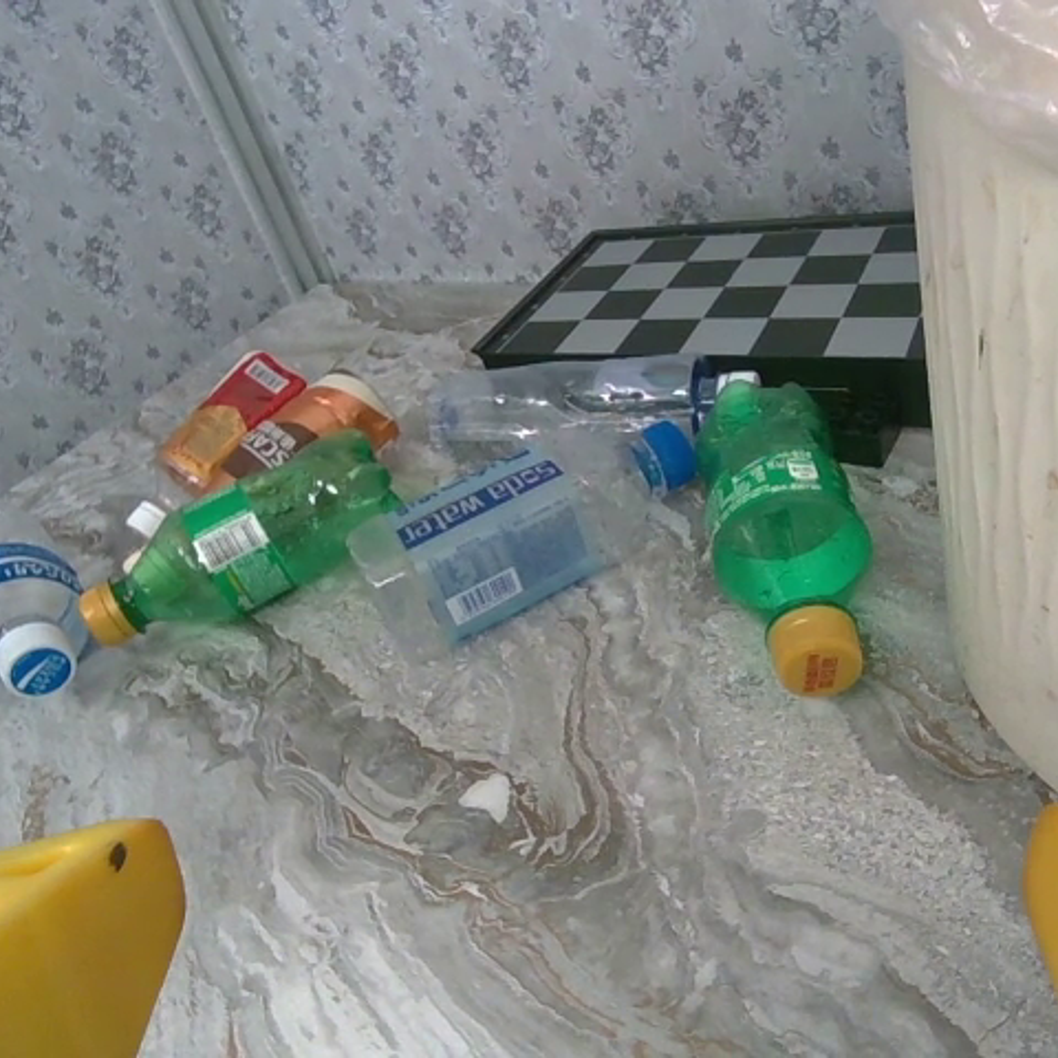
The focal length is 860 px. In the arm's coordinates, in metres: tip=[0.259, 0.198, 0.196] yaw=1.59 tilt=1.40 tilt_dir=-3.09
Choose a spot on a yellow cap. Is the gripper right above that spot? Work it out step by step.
Yellow cap: pixel (816, 653)
Where the gripper would land: below the picture
Offset right in the picture ≈ 0.044 m
Offset up in the picture ≈ 0.154 m
Picture right, in the arm's axes = (cos(yaw), sin(yaw)) = (cos(1.59), sin(1.59)) = (-0.019, 1.000)
Picture up, in the arm's axes = (-sin(yaw), cos(yaw)) = (-1.000, -0.019)
Move = offset right · picture right + offset up · picture up = 0.044 · (-0.019, 1.000) + 0.154 · (-1.000, -0.019) = (-0.155, 0.041) m
Goal = tip + move = (0.259, 0.198) + (-0.155, 0.041) = (0.104, 0.239) m
Length of the move = √((-0.155)² + 0.041²) = 0.160 m
Lined up (within 0.02 m)? 0.160 ≥ 0.02, so no
